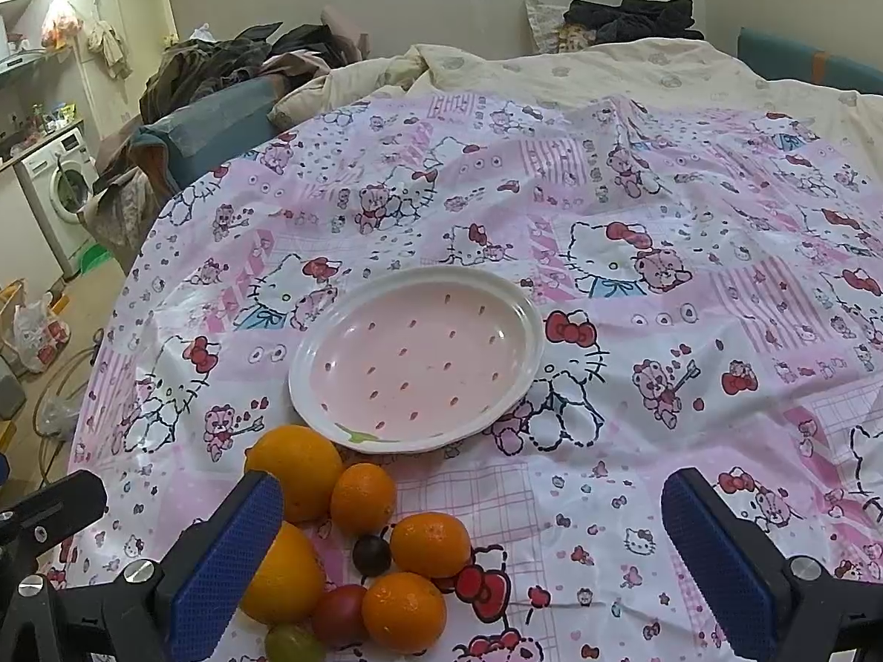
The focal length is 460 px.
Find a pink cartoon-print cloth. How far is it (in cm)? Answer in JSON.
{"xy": [751, 326], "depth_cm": 31.9}
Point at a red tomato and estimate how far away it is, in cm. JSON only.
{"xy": [339, 615], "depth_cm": 19.9}
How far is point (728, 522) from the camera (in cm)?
7.9
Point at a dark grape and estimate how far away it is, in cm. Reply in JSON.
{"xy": [372, 554], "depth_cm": 23.9}
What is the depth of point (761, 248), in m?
0.366
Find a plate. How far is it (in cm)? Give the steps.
Pixel: (418, 355)
Endpoints: (302, 418), (532, 303)
Apparent size = sqrt((532 - 302)^2 + (418 - 303)^2) = 257 px
True size ≈ 19.7 cm
Distance from the camera = focal length * true size / apparent size = 460 * 19.7 / 257 = 35.3 cm
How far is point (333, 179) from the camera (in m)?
0.621
